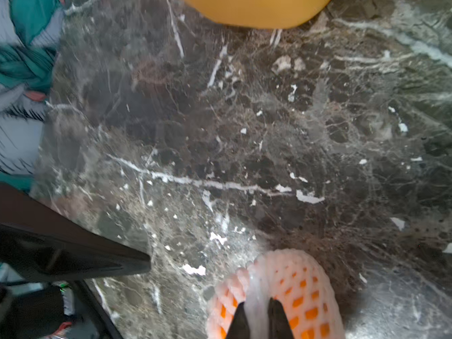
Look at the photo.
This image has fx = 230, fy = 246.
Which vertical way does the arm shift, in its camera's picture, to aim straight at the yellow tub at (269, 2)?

up

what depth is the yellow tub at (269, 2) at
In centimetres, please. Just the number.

14.3

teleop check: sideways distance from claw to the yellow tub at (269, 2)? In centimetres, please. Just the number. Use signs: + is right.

+0.7

